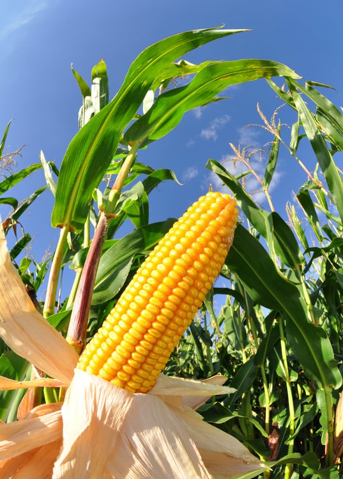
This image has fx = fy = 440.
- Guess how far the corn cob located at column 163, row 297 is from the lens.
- 30.5 centimetres
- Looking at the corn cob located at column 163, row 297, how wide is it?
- 5.0 centimetres
